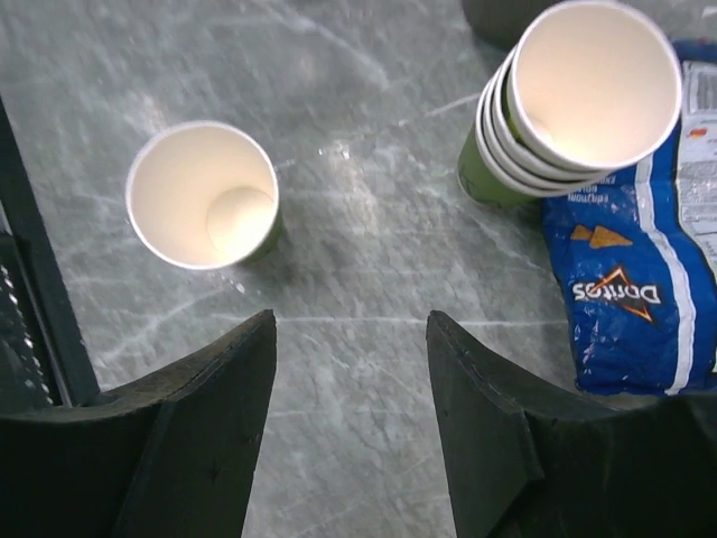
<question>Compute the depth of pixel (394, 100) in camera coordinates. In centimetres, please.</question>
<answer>Approximately 38.0 cm.</answer>
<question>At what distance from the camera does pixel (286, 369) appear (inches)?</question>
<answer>Approximately 14.2 in.</answer>
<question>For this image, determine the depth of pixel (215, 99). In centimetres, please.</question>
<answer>Approximately 37.4 cm.</answer>
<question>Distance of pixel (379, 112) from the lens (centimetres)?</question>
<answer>Approximately 37.9 cm.</answer>
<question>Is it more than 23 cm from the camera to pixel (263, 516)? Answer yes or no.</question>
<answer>Yes.</answer>
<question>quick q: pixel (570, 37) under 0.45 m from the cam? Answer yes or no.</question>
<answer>Yes.</answer>
